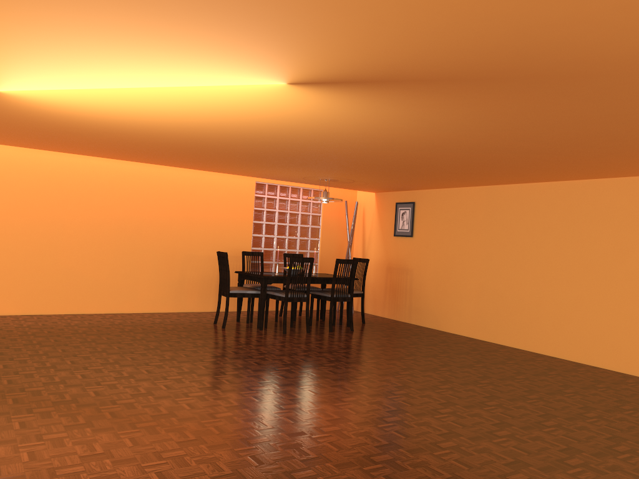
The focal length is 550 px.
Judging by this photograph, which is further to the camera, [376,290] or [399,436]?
[376,290]

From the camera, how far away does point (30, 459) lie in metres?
2.29

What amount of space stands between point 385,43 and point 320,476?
174 centimetres

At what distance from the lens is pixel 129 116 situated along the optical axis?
11.9ft

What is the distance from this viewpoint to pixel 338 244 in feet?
26.4

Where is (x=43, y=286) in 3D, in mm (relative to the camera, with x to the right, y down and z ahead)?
(-2968, 508, 5963)

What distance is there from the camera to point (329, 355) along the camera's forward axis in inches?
187

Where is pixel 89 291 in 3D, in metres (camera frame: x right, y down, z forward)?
(-2.58, 0.59, 6.21)

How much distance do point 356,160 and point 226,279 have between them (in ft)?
6.44

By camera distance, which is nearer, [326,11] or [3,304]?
[326,11]

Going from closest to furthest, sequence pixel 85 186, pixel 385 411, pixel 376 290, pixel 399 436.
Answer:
pixel 399 436, pixel 385 411, pixel 85 186, pixel 376 290

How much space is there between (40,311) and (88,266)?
0.67 m

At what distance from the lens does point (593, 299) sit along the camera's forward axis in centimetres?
507

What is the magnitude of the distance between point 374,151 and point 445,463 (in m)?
2.52

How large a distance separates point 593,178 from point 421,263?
7.90 feet

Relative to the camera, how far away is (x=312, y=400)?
3.39 metres

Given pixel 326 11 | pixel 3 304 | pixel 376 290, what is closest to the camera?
pixel 326 11

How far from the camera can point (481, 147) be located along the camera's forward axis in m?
3.92

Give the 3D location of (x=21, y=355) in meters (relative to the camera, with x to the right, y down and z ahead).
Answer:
(-2.19, 0.85, 4.06)

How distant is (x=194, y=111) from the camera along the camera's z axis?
11.0 ft

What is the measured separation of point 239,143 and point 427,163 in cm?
164

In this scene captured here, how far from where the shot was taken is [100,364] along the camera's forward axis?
3.95 m

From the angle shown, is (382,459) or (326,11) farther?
(382,459)
